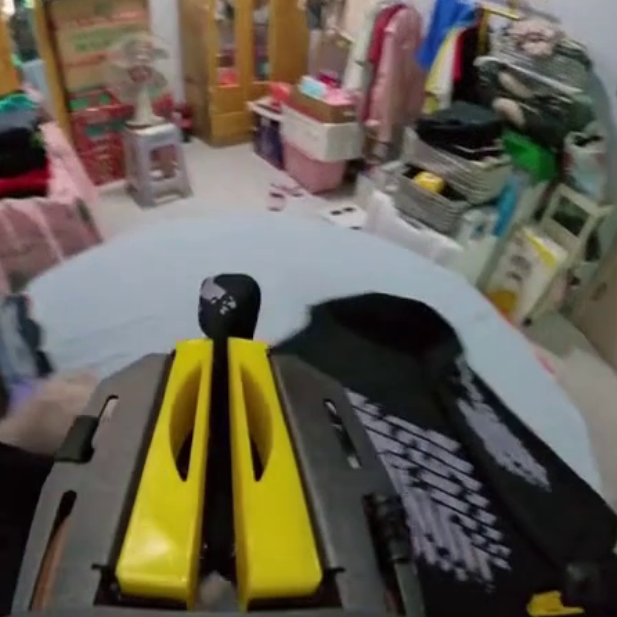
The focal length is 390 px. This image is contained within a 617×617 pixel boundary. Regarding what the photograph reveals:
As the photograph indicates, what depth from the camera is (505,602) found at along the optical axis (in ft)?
1.479

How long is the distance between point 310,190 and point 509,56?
5.260 feet

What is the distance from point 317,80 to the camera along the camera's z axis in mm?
2428

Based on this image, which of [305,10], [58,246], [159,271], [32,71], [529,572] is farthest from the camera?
[305,10]

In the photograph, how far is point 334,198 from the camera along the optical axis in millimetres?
2801

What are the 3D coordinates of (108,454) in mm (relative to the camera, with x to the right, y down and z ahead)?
(-42, 31, 71)

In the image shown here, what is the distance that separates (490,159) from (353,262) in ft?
3.605

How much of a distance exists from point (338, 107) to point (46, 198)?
1823 millimetres

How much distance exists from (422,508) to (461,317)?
0.454m

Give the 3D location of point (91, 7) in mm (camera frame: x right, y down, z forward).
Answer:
(-1251, -2038, 1867)

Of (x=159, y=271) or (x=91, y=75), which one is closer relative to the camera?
(x=159, y=271)

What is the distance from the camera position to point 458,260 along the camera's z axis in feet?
5.636

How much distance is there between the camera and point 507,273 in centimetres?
199.3

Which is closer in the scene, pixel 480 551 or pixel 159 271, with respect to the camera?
pixel 480 551

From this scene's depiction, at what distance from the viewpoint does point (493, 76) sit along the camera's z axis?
169.6 centimetres

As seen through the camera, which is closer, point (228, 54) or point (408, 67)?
point (408, 67)

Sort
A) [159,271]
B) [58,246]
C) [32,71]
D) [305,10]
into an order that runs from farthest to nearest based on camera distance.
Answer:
[305,10] > [32,71] > [58,246] > [159,271]

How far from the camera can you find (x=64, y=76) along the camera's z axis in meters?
2.055

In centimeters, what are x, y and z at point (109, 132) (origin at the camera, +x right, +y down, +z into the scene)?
(-137.9, -134.4, 247.0)

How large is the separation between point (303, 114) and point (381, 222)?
44.74 inches

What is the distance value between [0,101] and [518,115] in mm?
2294

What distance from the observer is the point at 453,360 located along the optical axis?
2.376ft

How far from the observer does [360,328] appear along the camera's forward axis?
0.786m
